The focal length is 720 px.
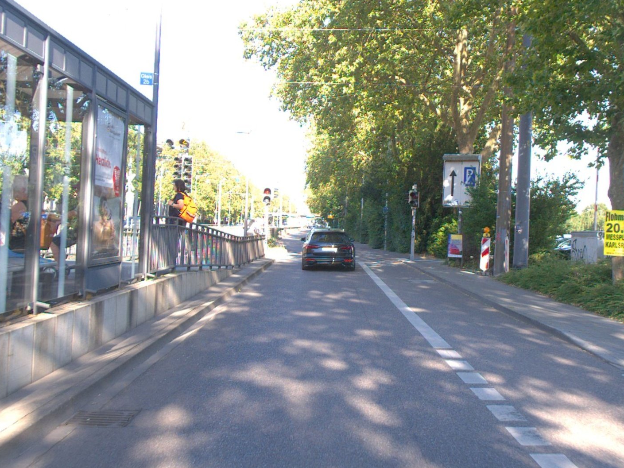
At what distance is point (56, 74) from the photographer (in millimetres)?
7041

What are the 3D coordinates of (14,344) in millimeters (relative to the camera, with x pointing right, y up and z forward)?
(-2411, -856, 5917)

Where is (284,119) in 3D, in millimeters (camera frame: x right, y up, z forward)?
(-1163, 4686, 30746)

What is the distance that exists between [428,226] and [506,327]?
3022 centimetres

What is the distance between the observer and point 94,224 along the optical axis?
8293mm

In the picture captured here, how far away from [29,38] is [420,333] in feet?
22.6

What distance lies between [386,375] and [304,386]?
3.31 feet

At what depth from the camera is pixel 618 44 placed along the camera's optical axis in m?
11.6

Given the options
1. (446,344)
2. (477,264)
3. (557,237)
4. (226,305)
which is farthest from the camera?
(477,264)

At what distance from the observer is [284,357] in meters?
8.81

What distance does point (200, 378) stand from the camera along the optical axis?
25.0 ft

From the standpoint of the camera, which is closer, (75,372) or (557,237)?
(75,372)

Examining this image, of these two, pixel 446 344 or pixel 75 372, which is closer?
pixel 75 372

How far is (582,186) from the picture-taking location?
989 inches

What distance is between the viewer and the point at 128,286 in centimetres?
1062

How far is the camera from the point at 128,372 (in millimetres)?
7567

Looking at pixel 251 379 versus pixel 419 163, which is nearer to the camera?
pixel 251 379

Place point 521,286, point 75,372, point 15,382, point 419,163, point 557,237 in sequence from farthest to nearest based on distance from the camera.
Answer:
point 419,163, point 557,237, point 521,286, point 75,372, point 15,382

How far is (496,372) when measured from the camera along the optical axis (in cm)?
789

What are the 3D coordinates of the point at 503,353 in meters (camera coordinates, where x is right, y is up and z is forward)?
(2.46, -1.46, 9.11)

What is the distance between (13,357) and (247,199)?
20615 millimetres

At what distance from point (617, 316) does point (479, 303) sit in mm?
3306

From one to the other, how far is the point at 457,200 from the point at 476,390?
2187cm
